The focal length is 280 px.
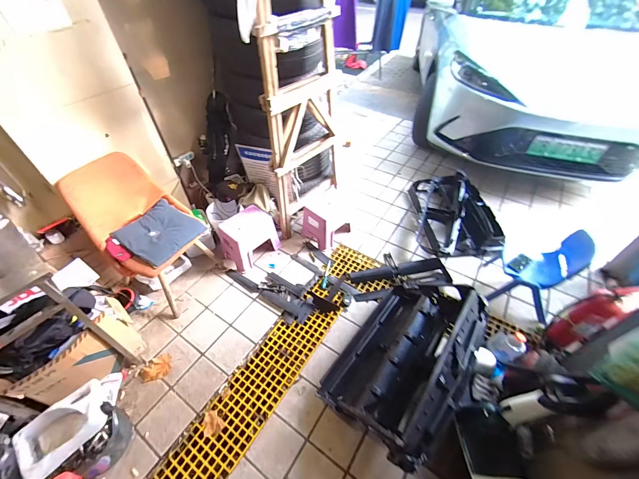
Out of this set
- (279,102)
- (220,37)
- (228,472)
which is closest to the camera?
(228,472)

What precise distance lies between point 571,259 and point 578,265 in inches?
1.86

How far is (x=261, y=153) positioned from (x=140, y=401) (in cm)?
163.0

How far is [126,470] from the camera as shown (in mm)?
1280

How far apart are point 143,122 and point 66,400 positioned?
1.470 metres

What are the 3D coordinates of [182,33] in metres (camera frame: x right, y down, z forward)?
(-0.851, -1.282, 1.759)

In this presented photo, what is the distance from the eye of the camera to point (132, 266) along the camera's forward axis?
150.9cm

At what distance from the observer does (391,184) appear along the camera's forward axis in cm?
280.5

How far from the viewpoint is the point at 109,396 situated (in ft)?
4.802

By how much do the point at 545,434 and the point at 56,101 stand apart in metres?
2.463

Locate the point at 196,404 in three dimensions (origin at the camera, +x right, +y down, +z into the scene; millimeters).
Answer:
(-623, 840, 1441)

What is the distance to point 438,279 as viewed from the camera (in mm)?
1880

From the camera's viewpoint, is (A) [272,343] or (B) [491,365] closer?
(B) [491,365]

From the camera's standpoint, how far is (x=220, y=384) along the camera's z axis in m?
1.503

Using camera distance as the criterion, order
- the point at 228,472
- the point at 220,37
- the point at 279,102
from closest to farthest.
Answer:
the point at 228,472 → the point at 279,102 → the point at 220,37

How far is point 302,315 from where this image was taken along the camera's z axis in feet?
5.754

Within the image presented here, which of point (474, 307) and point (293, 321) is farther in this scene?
point (293, 321)

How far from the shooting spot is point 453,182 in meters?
2.407

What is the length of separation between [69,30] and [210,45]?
2.727 ft

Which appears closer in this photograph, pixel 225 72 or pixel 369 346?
pixel 369 346

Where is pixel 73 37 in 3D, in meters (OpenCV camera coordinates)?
(-1.113, -0.915, 1.282)

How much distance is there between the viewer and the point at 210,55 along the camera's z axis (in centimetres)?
193.4

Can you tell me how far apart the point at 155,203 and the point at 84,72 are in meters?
0.712
